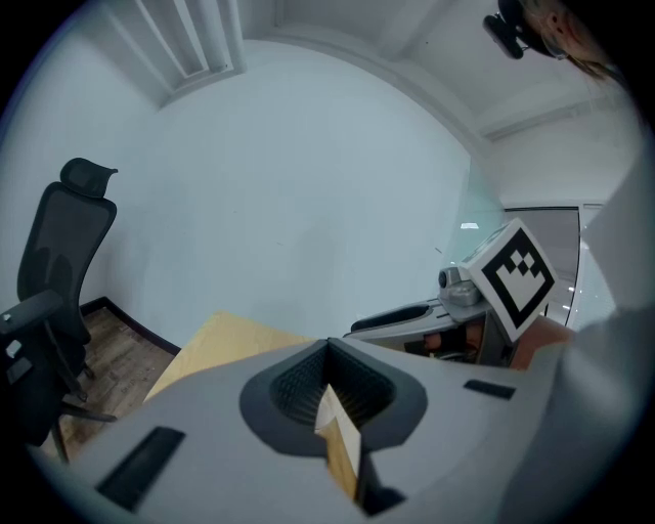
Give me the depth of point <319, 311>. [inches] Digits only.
34.8

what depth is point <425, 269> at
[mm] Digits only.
1019

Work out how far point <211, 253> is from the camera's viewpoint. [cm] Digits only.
71.1

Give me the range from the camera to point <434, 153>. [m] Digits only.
0.915

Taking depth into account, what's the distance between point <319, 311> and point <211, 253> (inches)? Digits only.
27.1

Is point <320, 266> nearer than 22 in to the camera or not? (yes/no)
No

